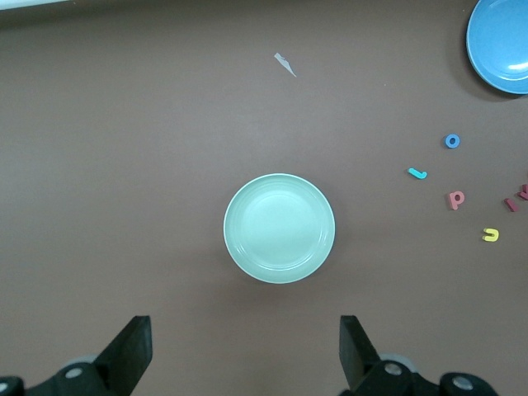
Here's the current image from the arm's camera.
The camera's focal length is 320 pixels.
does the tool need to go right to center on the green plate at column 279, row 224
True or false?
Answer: True
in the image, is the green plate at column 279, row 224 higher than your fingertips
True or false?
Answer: True
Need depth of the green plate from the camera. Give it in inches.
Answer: About 23.2in
